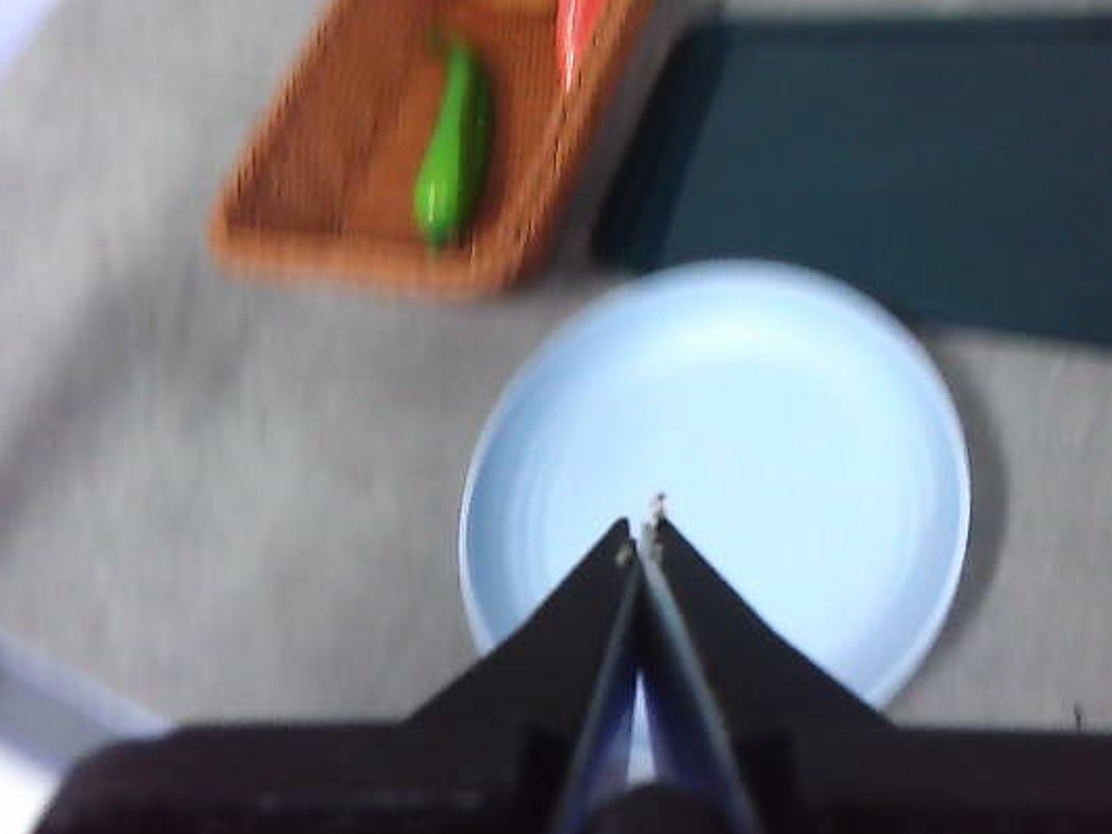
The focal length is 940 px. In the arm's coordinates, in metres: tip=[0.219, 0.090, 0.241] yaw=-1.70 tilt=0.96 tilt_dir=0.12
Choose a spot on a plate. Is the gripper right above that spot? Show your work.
Plate: at (713, 469)
Spot straight below the gripper: (875, 801)
Offset right in the picture ≈ -0.048 m
Offset up in the picture ≈ 0.124 m
Picture right, in the arm's axes = (cos(yaw), sin(yaw)) = (cos(-1.70), sin(-1.70)) = (-0.129, -0.992)
Picture up, in the arm's axes = (-sin(yaw), cos(yaw)) = (0.992, -0.129)
Move = offset right · picture right + offset up · picture up = -0.048 · (-0.129, -0.992) + 0.124 · (0.992, -0.129) = (0.129, 0.032) m
Goal = tip + move = (0.219, 0.090) + (0.129, 0.032) = (0.348, 0.122) m
Length of the move = √(0.129² + 0.032²) = 0.133 m
Lined up (within 0.02 m)? 0.133 ≥ 0.02, so no
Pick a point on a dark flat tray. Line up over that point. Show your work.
Dark flat tray: at (960, 178)
Spot straight below the gripper: (875, 801)
Offset right in the picture ≈ 0.067 m
Offset up in the picture ≈ 0.233 m
Picture right, in the arm's axes = (cos(yaw), sin(yaw)) = (cos(-1.70), sin(-1.70)) = (-0.129, -0.992)
Picture up, in the arm's axes = (-sin(yaw), cos(yaw)) = (0.992, -0.129)
Move = offset right · picture right + offset up · picture up = 0.067 · (-0.129, -0.992) + 0.233 · (0.992, -0.129) = (0.222, -0.097) m
Goal = tip + move = (0.219, 0.090) + (0.222, -0.097) = (0.441, -0.007) m
Length of the move = √(0.222² + (-0.097)²) = 0.242 m
Lined up before moving (within 0.02 m)? 0.242 ≥ 0.02, so no
